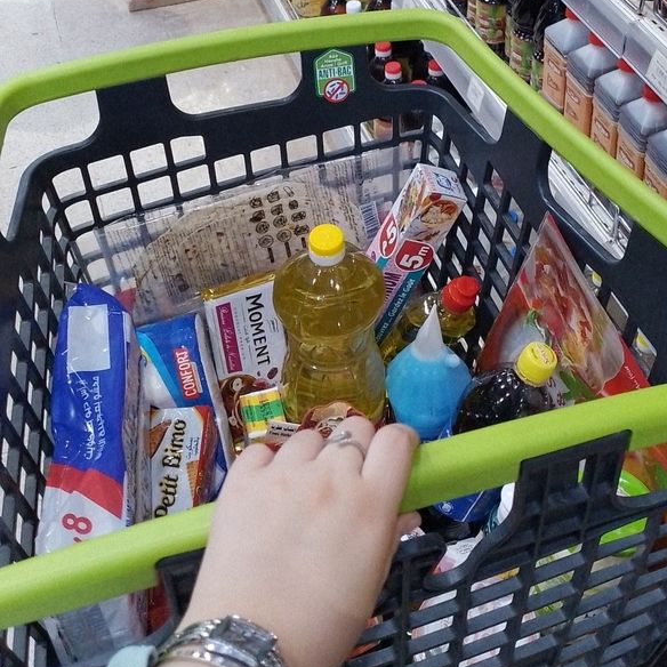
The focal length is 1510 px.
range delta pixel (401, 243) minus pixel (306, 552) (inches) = 18.1
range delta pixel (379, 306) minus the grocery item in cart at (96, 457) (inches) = 7.5
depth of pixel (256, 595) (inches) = 33.6
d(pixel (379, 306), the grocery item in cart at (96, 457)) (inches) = 11.6
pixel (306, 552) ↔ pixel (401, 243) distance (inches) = 19.0
